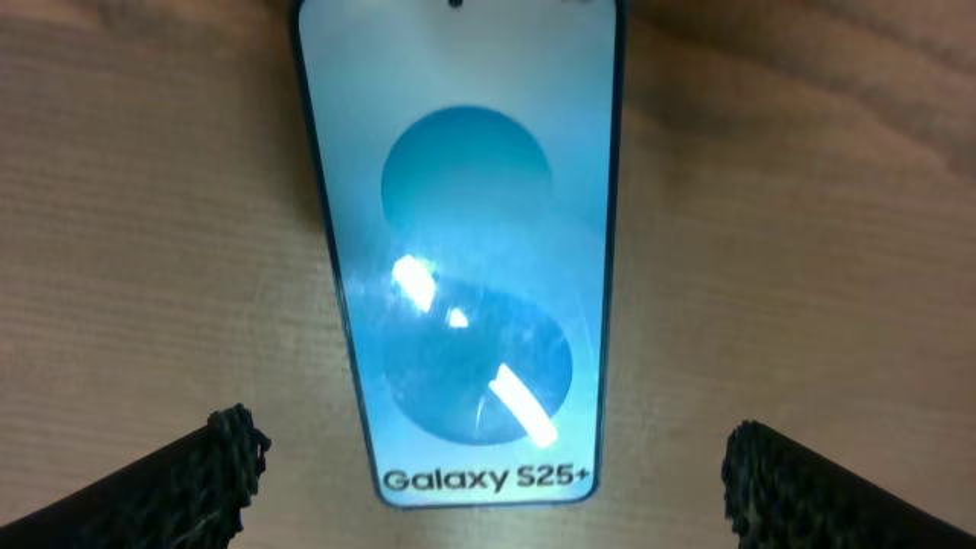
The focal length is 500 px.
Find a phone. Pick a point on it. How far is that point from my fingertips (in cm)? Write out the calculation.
Where the fingertips would meet: pixel (487, 450), depth ≈ 9.5 cm
Phone: pixel (462, 89), depth ≈ 11.6 cm
Ahead = object depth - fingertip depth = 11.6 - 9.5 = 2.1 cm
Right of the fingertips ≈ -0.6 cm
Down from the fingertips ≈ -7.7 cm
Total distance = sqrt(ahead^2 + right^2 + down^2) = sqrt(2.1^2 + (-0.6)^2 + (-7.7)^2) = 8.0 cm
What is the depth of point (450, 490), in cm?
16.6
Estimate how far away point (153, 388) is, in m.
0.155
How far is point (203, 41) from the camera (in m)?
0.117
